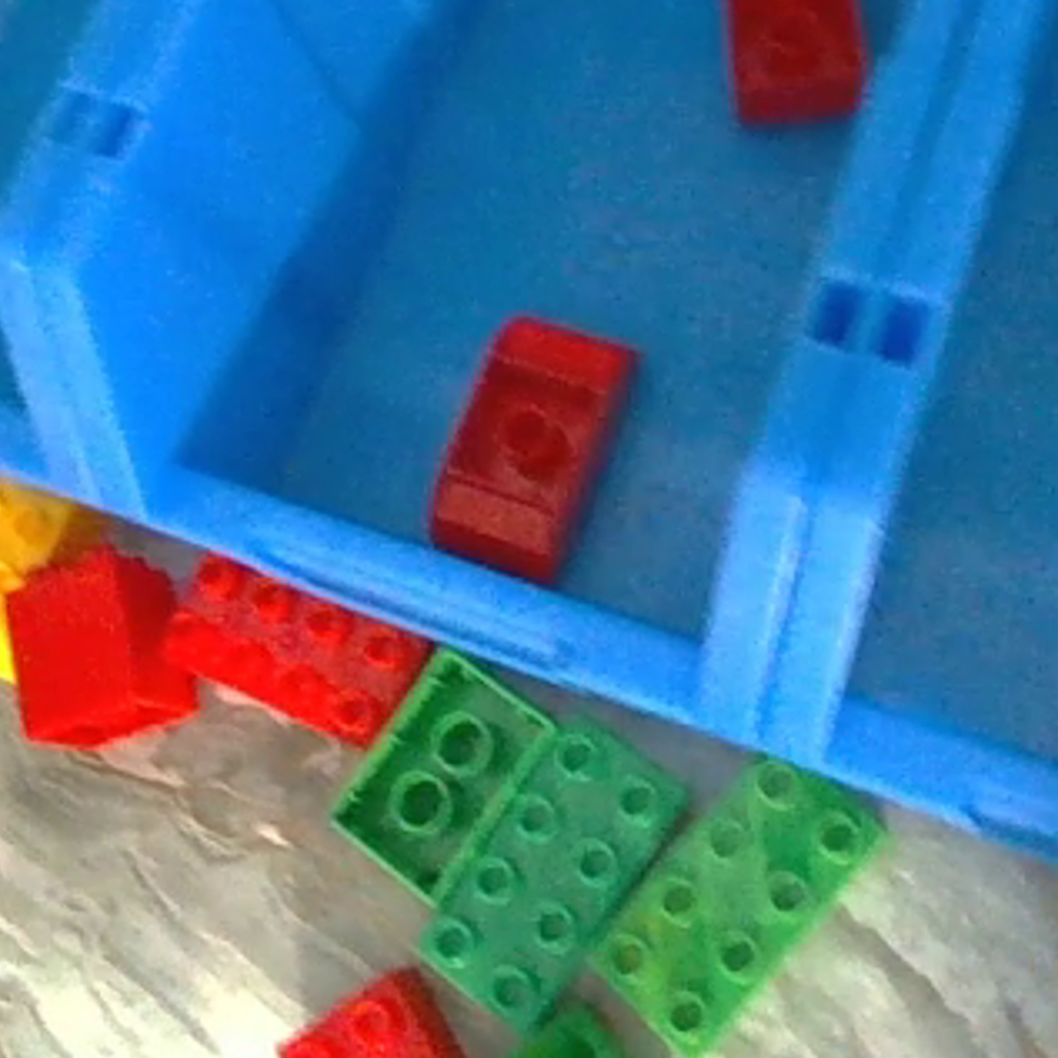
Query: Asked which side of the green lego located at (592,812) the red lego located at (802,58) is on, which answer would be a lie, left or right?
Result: Left
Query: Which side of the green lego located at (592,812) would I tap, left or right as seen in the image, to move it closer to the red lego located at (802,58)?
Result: Left
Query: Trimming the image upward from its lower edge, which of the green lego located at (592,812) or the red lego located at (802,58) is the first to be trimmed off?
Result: The green lego
